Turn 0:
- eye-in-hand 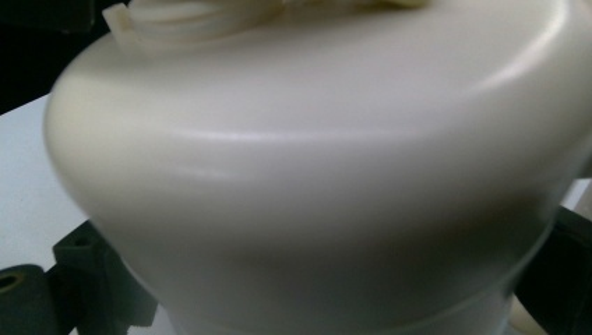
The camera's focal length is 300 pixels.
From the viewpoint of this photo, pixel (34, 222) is 18.7 cm away.
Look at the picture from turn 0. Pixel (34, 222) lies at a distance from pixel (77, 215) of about 2.8 cm.
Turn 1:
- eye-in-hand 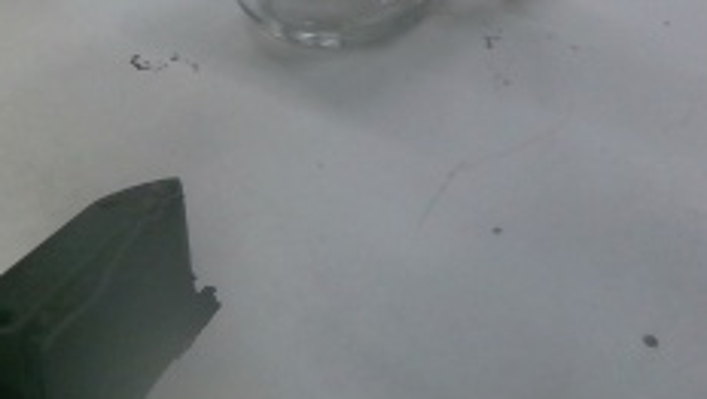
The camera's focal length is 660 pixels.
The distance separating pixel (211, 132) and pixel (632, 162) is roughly 13.0 cm.
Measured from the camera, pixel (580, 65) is 21.3 cm away.
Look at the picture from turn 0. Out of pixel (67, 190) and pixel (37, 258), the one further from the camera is pixel (67, 190).
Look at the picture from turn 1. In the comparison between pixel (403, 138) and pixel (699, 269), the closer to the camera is pixel (699, 269).
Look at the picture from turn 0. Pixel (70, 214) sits 18.8 cm from the camera.
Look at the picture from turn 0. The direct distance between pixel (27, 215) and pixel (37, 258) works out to 4.5 cm.
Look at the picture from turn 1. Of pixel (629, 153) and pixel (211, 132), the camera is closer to pixel (629, 153).
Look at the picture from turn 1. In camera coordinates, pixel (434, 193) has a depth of 18.4 cm.
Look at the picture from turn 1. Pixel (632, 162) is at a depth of 18.0 cm.
